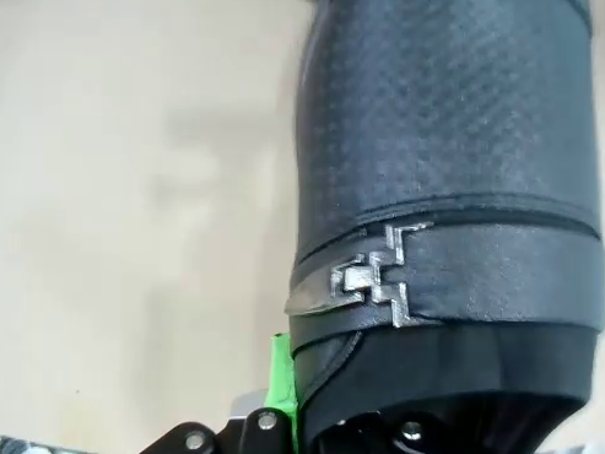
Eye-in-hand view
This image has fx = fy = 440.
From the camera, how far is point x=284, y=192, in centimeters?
24.6 cm
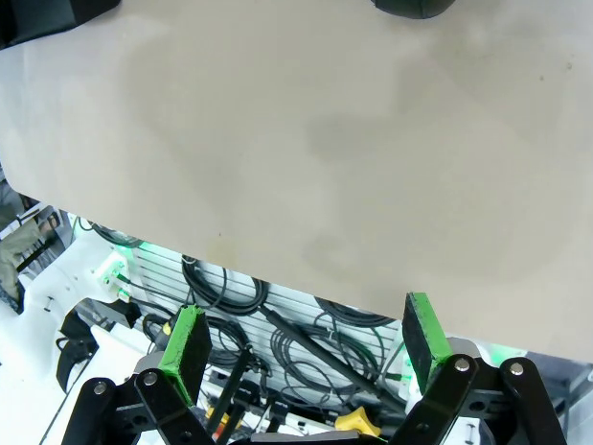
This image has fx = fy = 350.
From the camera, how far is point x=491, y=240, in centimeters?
27.5 cm
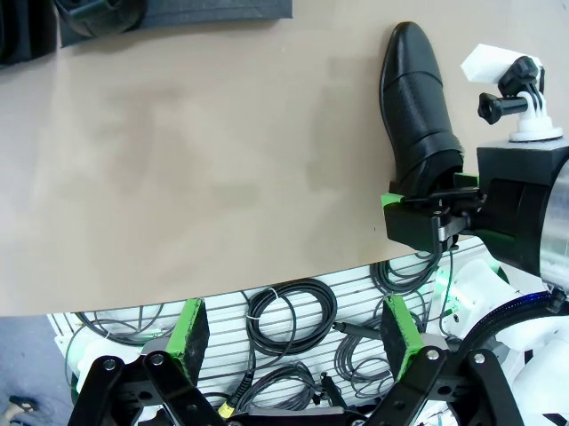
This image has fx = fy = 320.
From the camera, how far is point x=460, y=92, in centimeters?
37.7 cm
